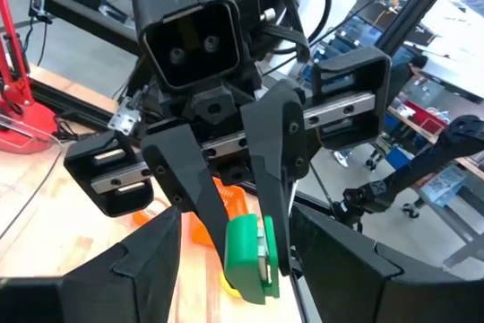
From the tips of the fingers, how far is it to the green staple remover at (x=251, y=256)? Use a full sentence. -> The green staple remover at (x=251, y=256) sits 2.4 cm from the gripper's fingertips.
